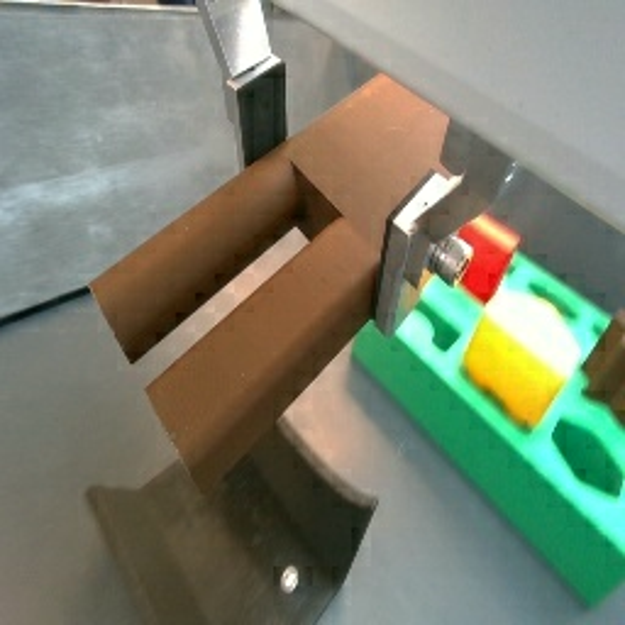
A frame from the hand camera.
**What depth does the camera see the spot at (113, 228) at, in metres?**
0.368

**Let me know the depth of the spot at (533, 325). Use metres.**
0.276

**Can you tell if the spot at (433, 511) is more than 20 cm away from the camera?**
yep

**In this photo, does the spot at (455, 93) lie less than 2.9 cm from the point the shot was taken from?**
nope

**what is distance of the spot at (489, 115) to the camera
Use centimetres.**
6.7

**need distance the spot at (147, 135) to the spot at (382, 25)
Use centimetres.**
38.3

